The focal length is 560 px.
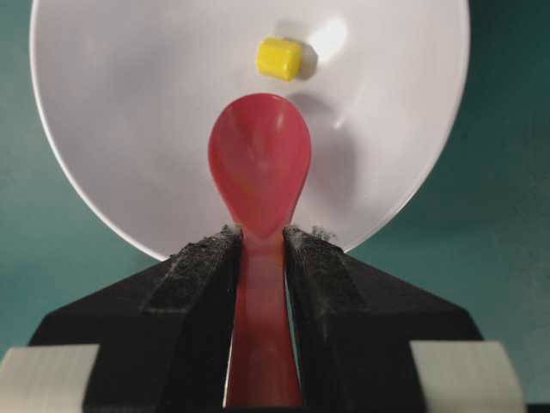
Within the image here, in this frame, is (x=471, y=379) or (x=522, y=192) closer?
(x=471, y=379)

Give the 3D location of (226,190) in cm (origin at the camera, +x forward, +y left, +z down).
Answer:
(17.9, 1.4, -0.8)

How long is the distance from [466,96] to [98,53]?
0.470 feet

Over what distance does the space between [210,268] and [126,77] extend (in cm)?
13.9

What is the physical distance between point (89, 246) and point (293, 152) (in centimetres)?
15.7

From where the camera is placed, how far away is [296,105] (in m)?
0.233

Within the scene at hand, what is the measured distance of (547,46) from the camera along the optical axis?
0.667 ft

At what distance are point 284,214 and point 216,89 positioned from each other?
9.7cm

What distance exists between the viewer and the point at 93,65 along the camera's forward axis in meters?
0.214

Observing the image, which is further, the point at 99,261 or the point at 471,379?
the point at 99,261

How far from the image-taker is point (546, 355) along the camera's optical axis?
9.23 inches

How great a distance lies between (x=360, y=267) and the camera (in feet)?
0.364

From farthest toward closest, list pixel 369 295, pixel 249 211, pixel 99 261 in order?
pixel 99 261 → pixel 249 211 → pixel 369 295

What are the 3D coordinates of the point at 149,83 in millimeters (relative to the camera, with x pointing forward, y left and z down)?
(231, 50, -54)

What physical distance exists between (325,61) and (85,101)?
0.095 m

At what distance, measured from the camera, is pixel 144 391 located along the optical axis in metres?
0.073

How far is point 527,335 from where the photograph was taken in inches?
9.23

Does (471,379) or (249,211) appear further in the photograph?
(249,211)

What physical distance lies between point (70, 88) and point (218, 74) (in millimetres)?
62

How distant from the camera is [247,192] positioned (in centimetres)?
17.7

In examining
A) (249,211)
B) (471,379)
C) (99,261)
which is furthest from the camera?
(99,261)

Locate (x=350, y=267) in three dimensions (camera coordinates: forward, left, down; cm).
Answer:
(11.1, -1.6, 1.0)

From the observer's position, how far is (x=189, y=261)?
116 millimetres
